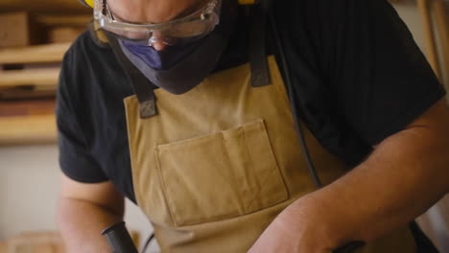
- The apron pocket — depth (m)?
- 1.21 meters.
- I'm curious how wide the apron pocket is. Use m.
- 0.18 meters.
